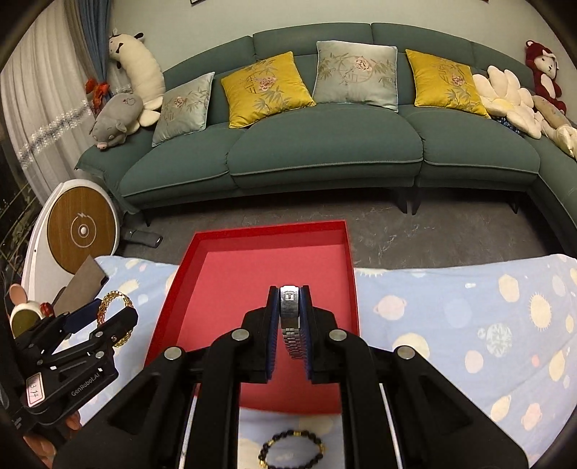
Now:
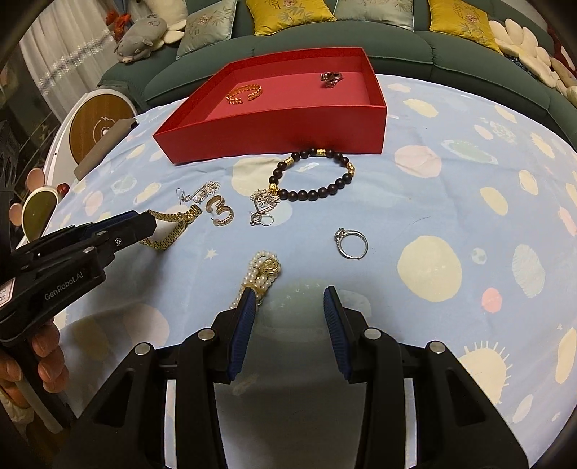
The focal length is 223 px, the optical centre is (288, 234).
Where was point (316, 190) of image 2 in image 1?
out of view
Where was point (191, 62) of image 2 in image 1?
[164, 160]
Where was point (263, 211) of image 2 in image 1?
out of view
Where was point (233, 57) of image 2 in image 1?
[207, 163]
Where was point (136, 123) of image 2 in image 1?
[106, 278]
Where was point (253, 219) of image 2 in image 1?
out of view
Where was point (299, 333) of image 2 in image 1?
out of view
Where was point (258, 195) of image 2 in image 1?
out of view
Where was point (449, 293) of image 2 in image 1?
out of view
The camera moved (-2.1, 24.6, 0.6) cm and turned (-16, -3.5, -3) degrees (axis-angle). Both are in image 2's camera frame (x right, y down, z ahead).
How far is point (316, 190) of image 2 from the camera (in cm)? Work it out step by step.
Same point in image 1: out of view, so can't triangulate
Depth ≈ 17.3 cm
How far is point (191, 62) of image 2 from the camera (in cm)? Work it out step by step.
Same point in image 1: (164, 160)
Lens distortion: too large to triangulate
Depth ≈ 76.9 cm
